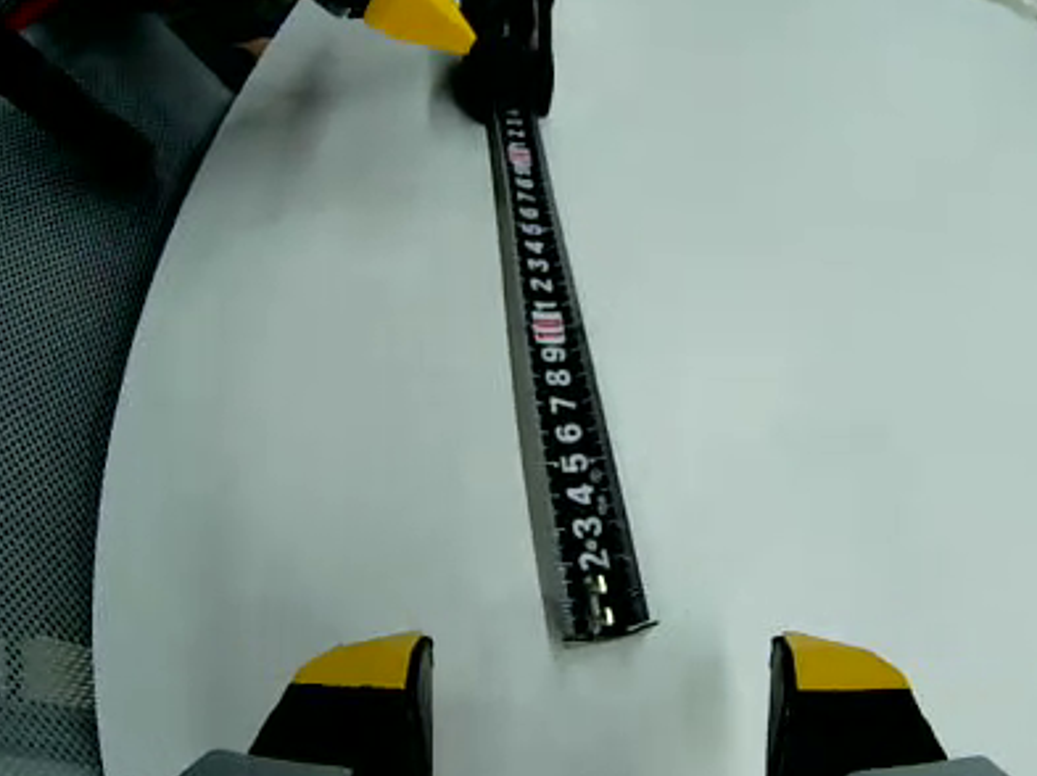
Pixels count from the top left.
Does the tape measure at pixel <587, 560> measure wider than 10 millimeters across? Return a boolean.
True
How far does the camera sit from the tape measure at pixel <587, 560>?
Roughly 14.7 centimeters.
